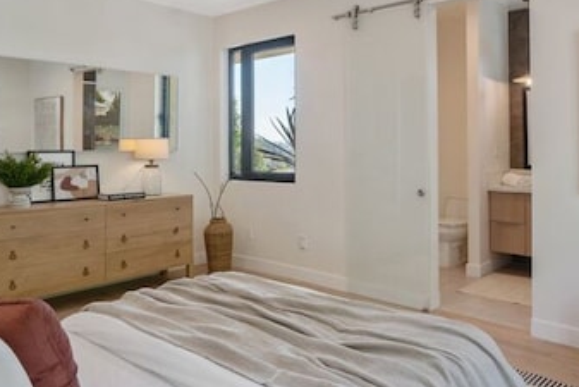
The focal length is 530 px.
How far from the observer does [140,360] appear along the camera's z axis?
190 centimetres

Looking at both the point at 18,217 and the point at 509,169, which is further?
the point at 509,169

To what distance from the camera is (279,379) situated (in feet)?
5.33

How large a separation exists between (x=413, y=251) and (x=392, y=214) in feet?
1.10

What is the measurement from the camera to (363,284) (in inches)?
173

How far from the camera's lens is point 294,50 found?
4814mm

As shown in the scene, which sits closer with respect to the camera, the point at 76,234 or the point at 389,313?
the point at 389,313

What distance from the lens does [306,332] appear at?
196 centimetres

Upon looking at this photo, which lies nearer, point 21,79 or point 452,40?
point 21,79

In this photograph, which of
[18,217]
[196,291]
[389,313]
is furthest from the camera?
[18,217]

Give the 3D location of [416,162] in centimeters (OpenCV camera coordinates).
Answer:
(97, -24, 392)

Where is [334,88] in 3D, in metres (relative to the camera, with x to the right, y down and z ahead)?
(0.39, -0.91, 4.49)

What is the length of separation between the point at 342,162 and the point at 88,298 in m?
2.36

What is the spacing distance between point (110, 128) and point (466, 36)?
3.39m

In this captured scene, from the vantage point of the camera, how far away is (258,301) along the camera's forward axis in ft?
7.55

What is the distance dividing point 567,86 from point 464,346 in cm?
202

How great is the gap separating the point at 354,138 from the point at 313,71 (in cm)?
76

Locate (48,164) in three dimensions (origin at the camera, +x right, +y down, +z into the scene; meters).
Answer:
(-1.86, -0.26, 4.54)

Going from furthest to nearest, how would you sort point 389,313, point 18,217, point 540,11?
point 18,217 → point 540,11 → point 389,313

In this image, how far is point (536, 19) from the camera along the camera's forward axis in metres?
3.09

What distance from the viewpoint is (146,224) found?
4772 millimetres

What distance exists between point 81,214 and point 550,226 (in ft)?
11.2

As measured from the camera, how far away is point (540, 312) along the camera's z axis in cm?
328
